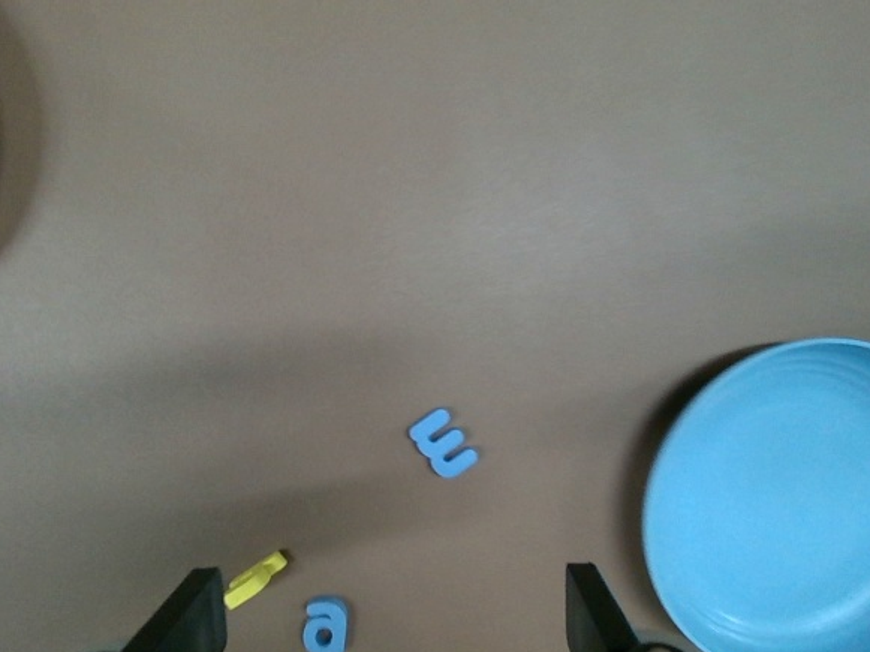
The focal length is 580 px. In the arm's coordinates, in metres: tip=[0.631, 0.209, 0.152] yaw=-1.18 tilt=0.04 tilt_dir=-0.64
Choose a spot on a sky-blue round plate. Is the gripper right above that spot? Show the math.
Sky-blue round plate: at (783, 508)
Spot straight below the gripper: (402, 441)
Error right in the image ≈ 0.223 m
Error up in the image ≈ -0.044 m
Image right, in the arm's axes = (cos(yaw), sin(yaw)) = (cos(-1.18), sin(-1.18)) = (0.381, -0.925)
Image up, in the arm's axes = (-sin(yaw), cos(yaw)) = (0.925, 0.381)
Move = error right × image right + error up × image up = 0.223 × (0.381, -0.925) + (-0.044) × (0.925, 0.381) = (0.044, -0.223) m
Target = tip + move = (0.631, 0.209) + (0.044, -0.223) = (0.675, -0.014) m
Length of the move = √(0.044² + (-0.223)²) = 0.227 m
Lined up (within 0.02 m)? 0.227 ≥ 0.02, so no
